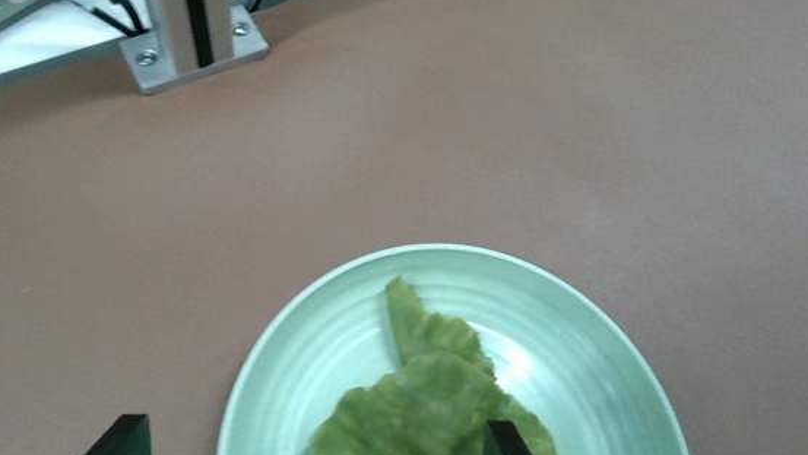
Prompt: Would the fingertips move past the plate at (x=598, y=373) with the gripper advancing 2 in? Yes or no?
Response: No.

Prompt: In this wrist camera shot, should the plate at (x=598, y=373) be moved to the right or to the left to line up with the gripper?
Response: Left.

